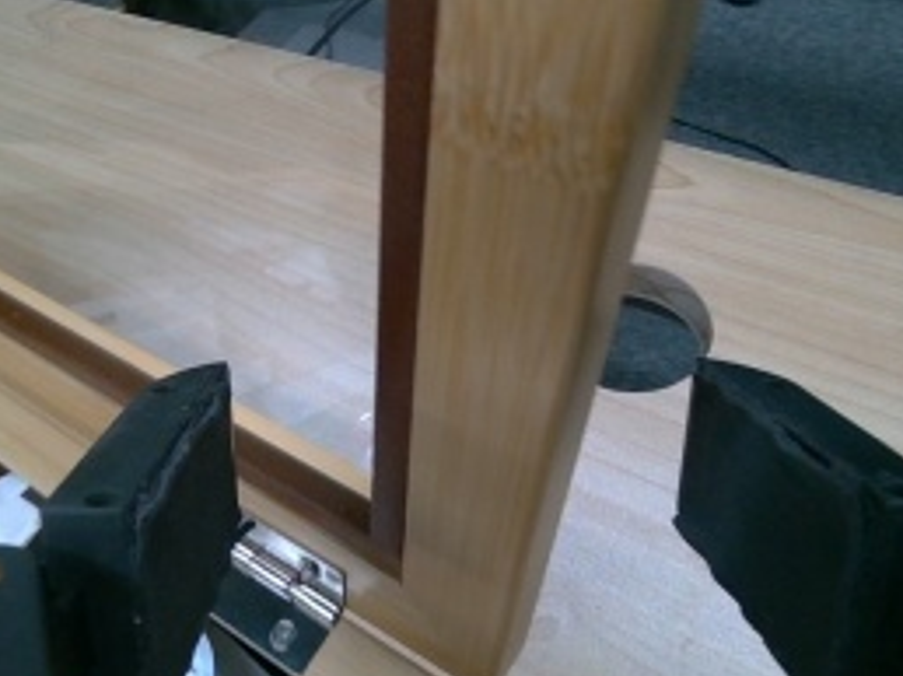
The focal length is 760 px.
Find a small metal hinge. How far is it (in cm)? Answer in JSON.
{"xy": [288, 586], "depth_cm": 13.2}
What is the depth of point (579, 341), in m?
0.074
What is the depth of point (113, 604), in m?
0.067
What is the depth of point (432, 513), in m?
0.101
